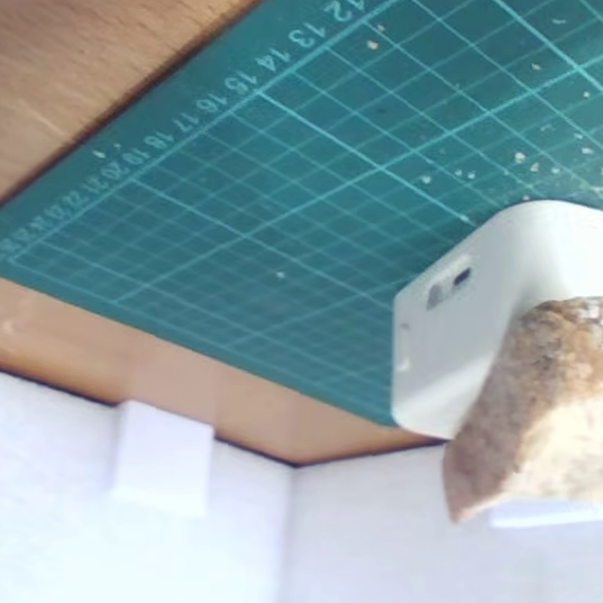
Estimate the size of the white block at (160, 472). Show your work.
Real size ≈ 6.4 cm
Edge pixels: (157, 507), (167, 411)
Size in pixels = √((167 - 157)² + (507 - 411)²) = 97 px
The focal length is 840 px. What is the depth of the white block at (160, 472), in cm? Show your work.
Distance = focal length · real size / size in pixels = 840 · 6.4 / 97 = 55.4 cm
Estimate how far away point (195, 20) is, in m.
0.249
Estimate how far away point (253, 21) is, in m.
0.242
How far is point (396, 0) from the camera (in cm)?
23.0
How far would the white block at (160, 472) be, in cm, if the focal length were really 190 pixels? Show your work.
Distance = focal length · real size / size in pixels = 190 · 6.4 / 97 = 12.5 cm
